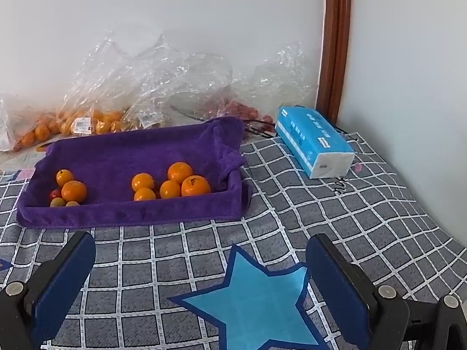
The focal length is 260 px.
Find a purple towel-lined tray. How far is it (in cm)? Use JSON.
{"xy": [106, 161], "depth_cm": 47.3}
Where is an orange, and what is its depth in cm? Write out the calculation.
Pixel: (194, 185)
Endpoints: (181, 186), (208, 183)
Apparent span = sqrt((208 - 181)^2 + (186 - 183)^2) = 27 px
Real span ≈ 3.8 cm
Depth = focal length * real span / apparent span = 260 * 3.8 / 27 = 36.6 cm
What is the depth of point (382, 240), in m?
0.288
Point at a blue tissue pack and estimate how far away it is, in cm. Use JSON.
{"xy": [322, 152], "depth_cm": 37.9}
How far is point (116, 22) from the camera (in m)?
0.535
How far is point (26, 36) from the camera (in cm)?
50.4
